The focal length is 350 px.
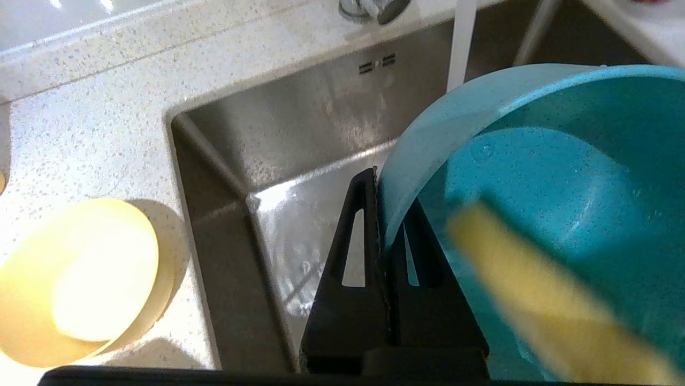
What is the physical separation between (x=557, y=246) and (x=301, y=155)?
39.9 cm

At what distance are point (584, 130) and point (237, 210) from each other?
0.423 m

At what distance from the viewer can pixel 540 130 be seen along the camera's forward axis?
0.141 meters

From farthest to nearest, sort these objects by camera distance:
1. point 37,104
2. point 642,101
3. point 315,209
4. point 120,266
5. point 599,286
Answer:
point 315,209, point 37,104, point 120,266, point 599,286, point 642,101

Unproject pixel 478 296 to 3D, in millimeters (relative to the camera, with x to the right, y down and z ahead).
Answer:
(63, 46, 160)

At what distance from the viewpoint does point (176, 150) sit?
1.185 ft

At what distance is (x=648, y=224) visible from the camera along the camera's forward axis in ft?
0.443

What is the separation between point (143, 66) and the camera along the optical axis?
0.411m

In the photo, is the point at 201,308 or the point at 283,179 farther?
the point at 283,179

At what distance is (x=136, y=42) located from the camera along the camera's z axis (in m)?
0.403

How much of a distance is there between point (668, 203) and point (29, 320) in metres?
0.391

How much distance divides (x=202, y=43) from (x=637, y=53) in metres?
0.487

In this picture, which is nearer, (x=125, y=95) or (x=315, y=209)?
(x=125, y=95)

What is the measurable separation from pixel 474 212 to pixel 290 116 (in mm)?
332

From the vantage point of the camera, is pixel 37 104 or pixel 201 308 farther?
pixel 37 104

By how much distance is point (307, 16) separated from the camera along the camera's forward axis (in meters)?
0.437

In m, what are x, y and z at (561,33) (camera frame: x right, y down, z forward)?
(0.279, -0.209, 0.438)

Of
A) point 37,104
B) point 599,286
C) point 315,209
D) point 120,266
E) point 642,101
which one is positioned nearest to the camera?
point 642,101

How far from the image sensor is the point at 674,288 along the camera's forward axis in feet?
0.411

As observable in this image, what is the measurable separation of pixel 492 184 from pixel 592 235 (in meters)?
0.047

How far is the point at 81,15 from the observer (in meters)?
0.373

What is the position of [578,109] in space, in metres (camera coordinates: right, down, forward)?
(0.087, -0.033, 0.127)

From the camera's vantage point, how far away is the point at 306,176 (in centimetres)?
55.3
